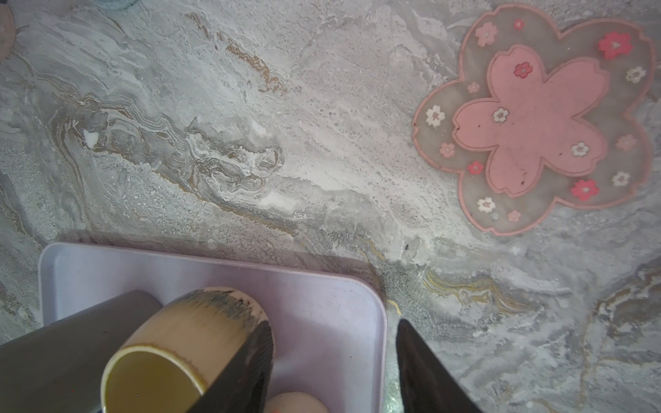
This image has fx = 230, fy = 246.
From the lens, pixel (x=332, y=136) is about 200 mm away.
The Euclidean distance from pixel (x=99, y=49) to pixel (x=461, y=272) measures 404 mm.
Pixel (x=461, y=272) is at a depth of 187 mm.
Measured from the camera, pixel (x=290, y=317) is 215 mm away.
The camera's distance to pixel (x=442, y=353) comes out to 194 mm.
